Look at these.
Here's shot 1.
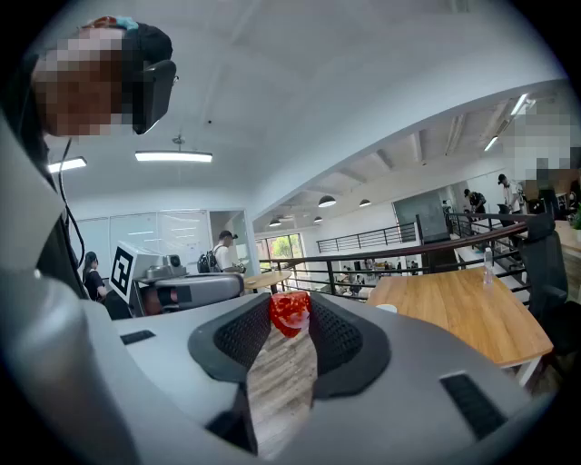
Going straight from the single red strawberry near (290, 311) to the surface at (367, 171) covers 4.41m.
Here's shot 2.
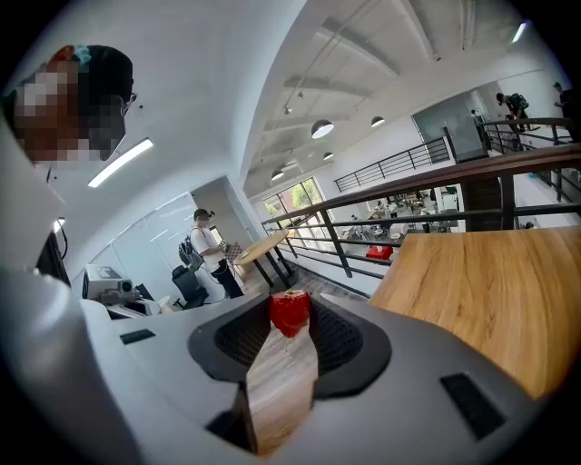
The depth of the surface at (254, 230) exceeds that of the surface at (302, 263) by 0.45m.
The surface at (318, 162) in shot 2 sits 4.45m from the camera.
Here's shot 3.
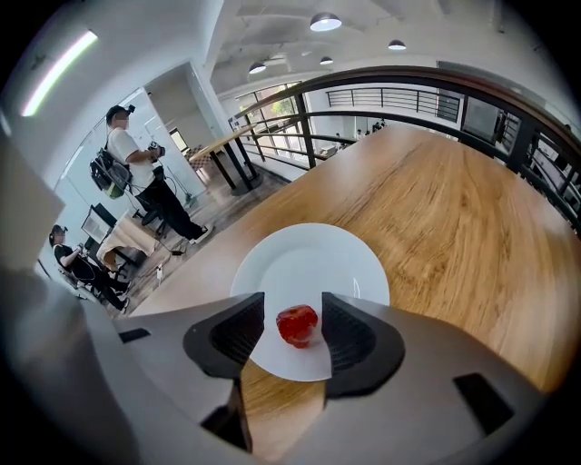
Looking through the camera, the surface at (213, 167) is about 2.85m away.
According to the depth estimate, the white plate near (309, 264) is 0.16m from the camera.
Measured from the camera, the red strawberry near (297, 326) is 0.09m away.
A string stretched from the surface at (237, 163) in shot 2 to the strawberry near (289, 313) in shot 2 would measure 2.20m.
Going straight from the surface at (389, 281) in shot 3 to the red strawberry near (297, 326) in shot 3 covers 0.10m.
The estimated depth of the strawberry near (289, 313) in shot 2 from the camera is 0.10m.
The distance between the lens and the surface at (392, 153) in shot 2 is 3.05m.
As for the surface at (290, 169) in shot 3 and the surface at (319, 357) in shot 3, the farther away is the surface at (290, 169) in shot 3.
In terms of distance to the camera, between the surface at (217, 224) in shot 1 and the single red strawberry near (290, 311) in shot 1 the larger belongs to the surface at (217, 224) in shot 1.
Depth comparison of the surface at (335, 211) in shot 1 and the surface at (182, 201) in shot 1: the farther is the surface at (335, 211) in shot 1.
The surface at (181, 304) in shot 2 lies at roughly 1.90m from the camera.
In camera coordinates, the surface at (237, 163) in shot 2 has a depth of 1.82m.
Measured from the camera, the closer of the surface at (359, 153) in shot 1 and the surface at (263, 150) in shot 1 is the surface at (359, 153) in shot 1.
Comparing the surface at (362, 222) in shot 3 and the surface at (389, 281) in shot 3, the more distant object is the surface at (362, 222) in shot 3.
